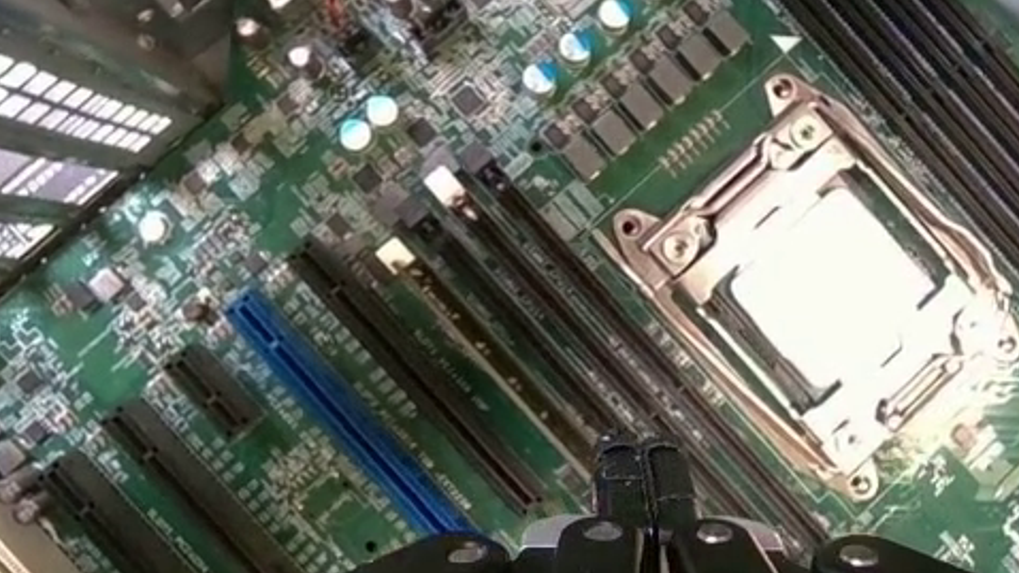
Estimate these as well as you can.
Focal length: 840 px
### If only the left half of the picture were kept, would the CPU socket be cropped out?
yes

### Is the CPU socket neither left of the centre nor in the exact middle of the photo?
yes

